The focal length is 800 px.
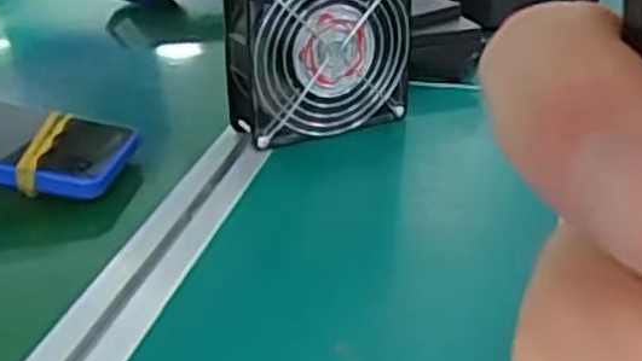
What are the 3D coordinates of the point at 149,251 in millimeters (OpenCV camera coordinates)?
(-91, 38, 434)

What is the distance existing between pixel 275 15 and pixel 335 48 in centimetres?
5.0

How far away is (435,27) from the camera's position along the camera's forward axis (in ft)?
2.053

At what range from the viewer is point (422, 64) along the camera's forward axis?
62.2cm

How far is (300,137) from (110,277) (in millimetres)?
162

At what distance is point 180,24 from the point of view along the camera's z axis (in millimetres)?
838

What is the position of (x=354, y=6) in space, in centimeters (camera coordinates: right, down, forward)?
(2.1, -11.0, 50.3)

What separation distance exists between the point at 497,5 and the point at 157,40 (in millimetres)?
354

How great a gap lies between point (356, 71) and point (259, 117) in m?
0.070

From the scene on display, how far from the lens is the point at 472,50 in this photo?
620 mm

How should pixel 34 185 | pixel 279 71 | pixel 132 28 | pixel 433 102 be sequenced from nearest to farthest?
1. pixel 34 185
2. pixel 279 71
3. pixel 433 102
4. pixel 132 28

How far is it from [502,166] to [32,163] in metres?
0.286

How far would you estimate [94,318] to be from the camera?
0.383m

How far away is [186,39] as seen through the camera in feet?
2.765

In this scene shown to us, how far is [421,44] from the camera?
611 millimetres

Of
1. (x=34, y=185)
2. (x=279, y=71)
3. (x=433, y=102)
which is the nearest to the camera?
(x=34, y=185)

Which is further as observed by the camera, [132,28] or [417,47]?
[132,28]

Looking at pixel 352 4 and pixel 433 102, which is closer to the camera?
pixel 352 4

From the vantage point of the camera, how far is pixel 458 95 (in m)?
0.603

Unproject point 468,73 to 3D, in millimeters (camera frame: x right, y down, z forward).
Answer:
(117, -86, 632)

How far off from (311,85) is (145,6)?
378 millimetres

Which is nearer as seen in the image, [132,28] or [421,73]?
[421,73]

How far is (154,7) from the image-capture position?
0.827 meters
